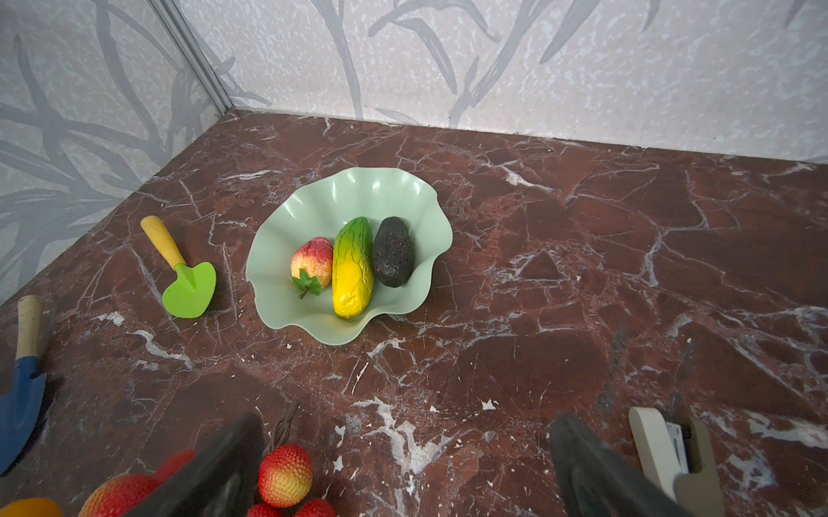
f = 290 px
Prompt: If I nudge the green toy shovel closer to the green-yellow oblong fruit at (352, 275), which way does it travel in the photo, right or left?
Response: Right

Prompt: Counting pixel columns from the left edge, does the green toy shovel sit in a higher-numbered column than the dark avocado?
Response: No

